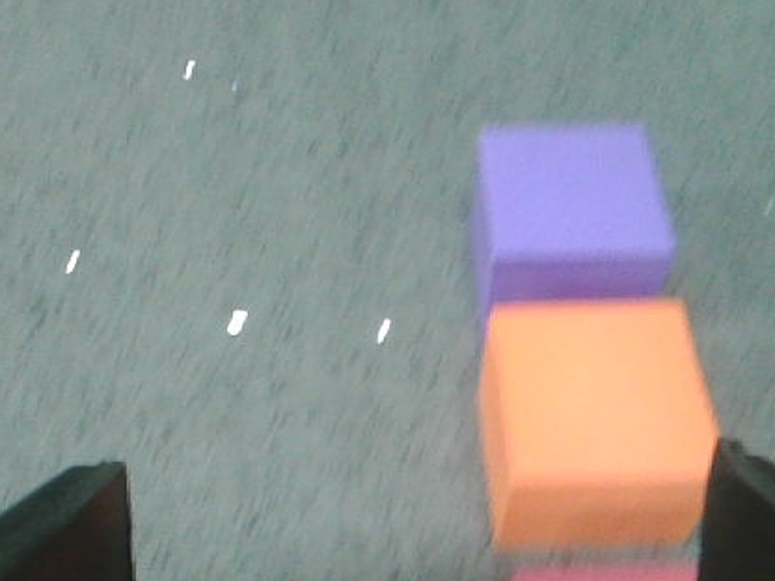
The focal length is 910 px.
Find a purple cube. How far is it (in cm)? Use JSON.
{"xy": [569, 213], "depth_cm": 31.0}
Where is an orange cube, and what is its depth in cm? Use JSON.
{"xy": [598, 418], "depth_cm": 26.6}
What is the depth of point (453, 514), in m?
0.31
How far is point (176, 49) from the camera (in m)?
0.45
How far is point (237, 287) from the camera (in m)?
0.36
